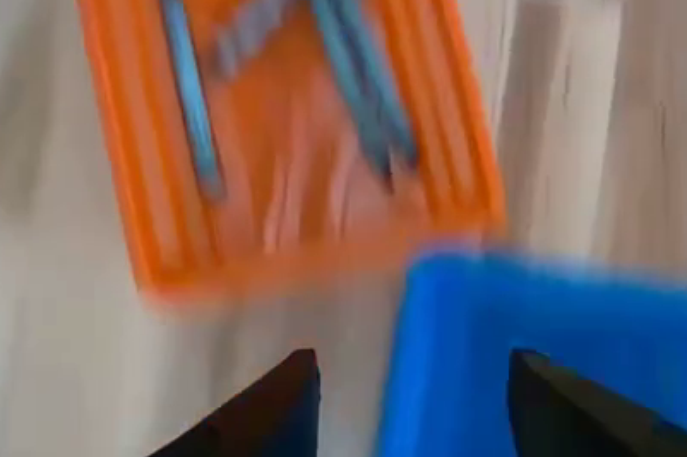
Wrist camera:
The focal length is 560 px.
the blue basket @ (679, 346) ahead of fingertips along the gripper's axis - 6.3 centimeters.
remaining stroke from the gripper tips to the orange basket @ (310, 219) - 12.0 centimeters.
lateral correction for the blue basket @ (679, 346) - Right.
